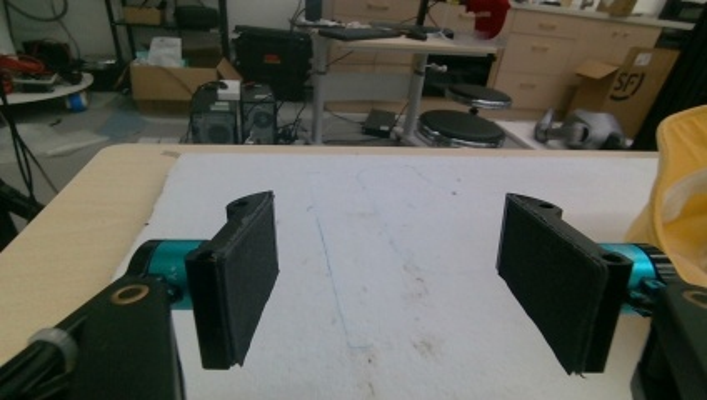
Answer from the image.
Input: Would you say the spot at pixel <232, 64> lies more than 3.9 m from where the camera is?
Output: No.
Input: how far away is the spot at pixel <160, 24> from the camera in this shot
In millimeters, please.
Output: 2480 mm.
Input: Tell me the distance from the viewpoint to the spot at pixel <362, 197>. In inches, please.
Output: 13.5 in.
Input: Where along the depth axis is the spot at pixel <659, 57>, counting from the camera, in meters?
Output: 2.518 m.
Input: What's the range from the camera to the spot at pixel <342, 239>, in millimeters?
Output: 284 mm.
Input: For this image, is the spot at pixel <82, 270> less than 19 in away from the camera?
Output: Yes.
